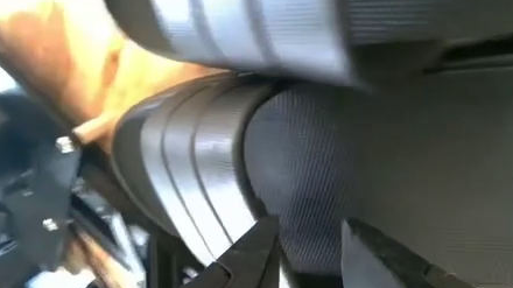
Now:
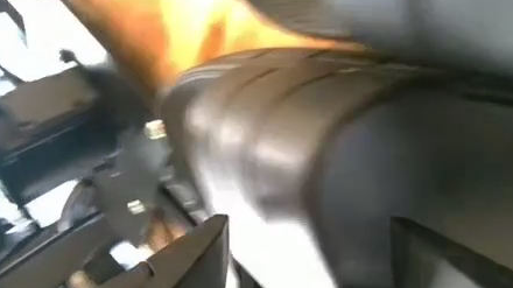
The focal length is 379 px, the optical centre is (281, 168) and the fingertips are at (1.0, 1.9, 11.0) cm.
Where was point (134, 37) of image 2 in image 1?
[42, 69]
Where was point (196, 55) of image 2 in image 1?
[99, 82]
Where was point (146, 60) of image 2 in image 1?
[54, 87]
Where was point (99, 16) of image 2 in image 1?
[8, 50]
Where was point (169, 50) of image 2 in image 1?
[74, 78]
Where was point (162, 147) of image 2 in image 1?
[74, 159]
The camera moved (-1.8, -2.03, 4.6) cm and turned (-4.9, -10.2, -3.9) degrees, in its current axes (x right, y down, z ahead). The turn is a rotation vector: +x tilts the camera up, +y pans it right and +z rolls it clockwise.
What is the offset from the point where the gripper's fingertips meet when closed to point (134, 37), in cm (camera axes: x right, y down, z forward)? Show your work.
Match in image 1: (42, 69)
Lens distortion: small
With the camera's turn undone = (42, 69) rotated by (4.9, 10.2, 3.9) degrees = (130, 31)
Parallax in y = 31 - 37 = -6 px, too small to triangulate
Depth ~ 20.3 cm
Right of the camera = (x - centre x) * depth / focal length = (134 - 281) * 20.3 / 379 = -7.9 cm
Down from the camera = (y - centre y) * depth / focal length = (37 - 168) * 20.3 / 379 = -7.0 cm
Offset = (right, down, depth) - fingertips = (-7.9, -7.0, 20.3) - (1.0, 1.9, 11.0) = (-8.9, -8.9, 9.3) cm
Would the fingertips close on that exact spot? no
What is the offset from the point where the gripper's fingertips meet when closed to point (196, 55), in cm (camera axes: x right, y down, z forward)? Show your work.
Match in image 1: (99, 82)
Lens distortion: small, but the parallax is too slight for a reliable depth
Depth ~ 18.2 cm
Right of the camera = (x - centre x) * depth / focal length = (196 - 281) * 18.2 / 379 = -4.1 cm
Down from the camera = (y - centre y) * depth / focal length = (55 - 168) * 18.2 / 379 = -5.4 cm
Offset = (right, down, depth) - fingertips = (-4.1, -5.4, 18.2) - (1.0, 1.9, 11.0) = (-5.1, -7.3, 7.2) cm
Would the fingertips close on that exact spot? no
